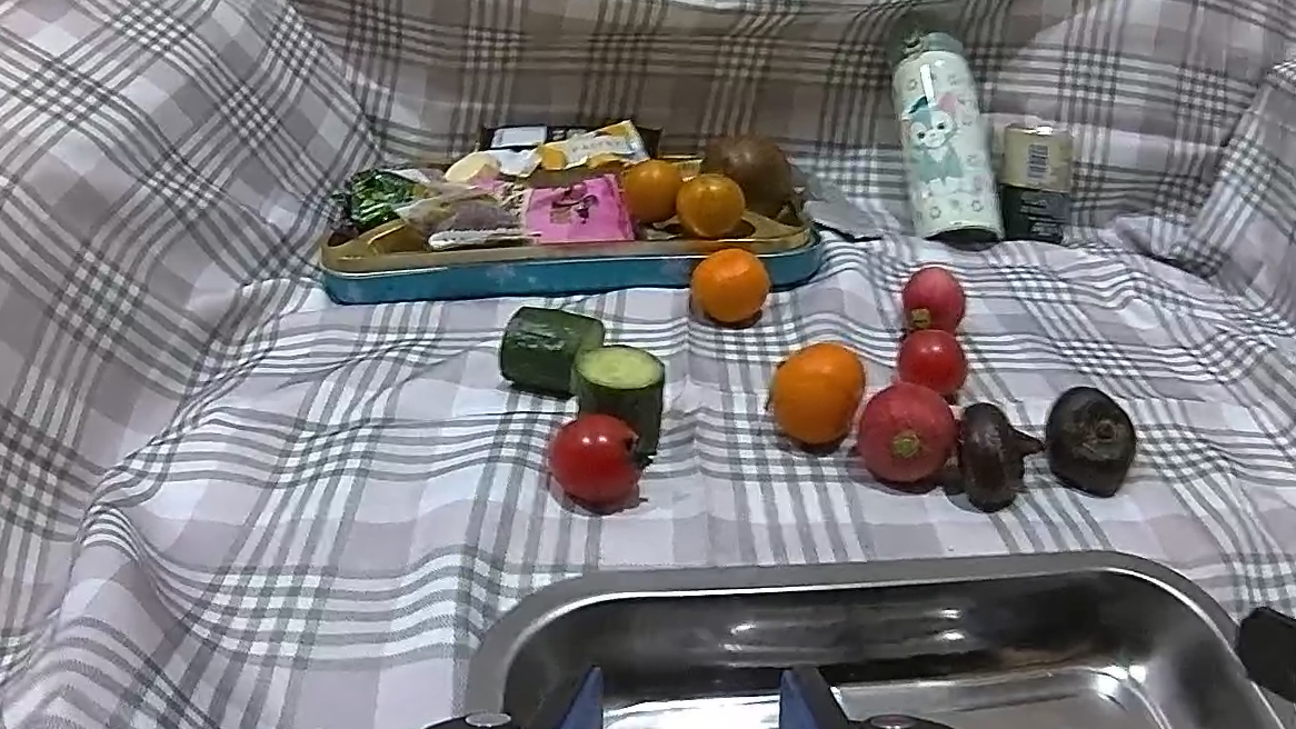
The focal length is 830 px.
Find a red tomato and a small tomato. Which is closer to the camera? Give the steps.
Red tomato: pixel (592, 461), depth ≈ 29.5 cm
Small tomato: pixel (931, 361), depth ≈ 36.9 cm
Depths: 29.5 < 36.9
Answer: red tomato
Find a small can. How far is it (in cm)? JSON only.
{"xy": [1037, 183], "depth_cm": 55.5}
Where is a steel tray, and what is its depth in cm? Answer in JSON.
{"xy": [1179, 611], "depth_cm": 25.8}
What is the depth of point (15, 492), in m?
0.29
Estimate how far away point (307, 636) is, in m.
0.25
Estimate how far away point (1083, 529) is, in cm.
30.4
